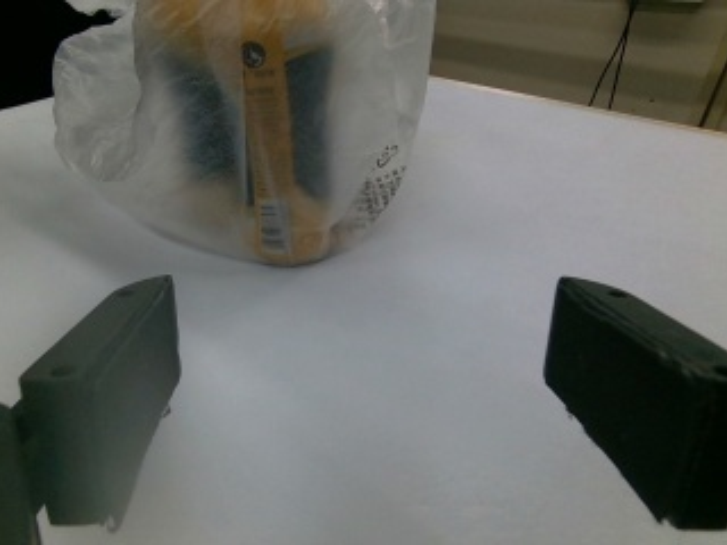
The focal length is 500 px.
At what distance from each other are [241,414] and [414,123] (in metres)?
0.186

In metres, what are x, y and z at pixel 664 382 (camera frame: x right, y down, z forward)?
(0.042, 0.015, 0.073)

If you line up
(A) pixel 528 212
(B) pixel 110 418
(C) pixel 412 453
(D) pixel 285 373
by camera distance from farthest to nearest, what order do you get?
(A) pixel 528 212 > (D) pixel 285 373 > (C) pixel 412 453 > (B) pixel 110 418

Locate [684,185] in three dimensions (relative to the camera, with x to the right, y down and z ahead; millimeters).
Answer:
(211, -58, 346)

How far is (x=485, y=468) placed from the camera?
0.595ft

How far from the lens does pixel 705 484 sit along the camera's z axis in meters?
0.070

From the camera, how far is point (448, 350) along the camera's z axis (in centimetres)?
22.7

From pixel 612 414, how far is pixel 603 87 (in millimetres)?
1593

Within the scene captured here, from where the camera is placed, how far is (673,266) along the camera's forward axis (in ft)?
0.904

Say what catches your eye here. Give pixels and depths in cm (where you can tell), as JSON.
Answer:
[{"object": "clear plastic bag", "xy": [110, 126]}, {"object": "orange bottle label", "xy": [264, 146], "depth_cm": 23.1}]

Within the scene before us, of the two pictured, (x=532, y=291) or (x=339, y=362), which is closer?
(x=339, y=362)

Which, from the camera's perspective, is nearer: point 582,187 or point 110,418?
point 110,418

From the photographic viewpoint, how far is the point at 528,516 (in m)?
0.168

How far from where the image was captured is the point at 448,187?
0.347 meters

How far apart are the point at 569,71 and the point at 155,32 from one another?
4.933 feet

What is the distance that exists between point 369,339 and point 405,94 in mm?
137

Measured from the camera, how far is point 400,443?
0.189m

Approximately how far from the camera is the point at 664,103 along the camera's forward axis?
4.532 feet
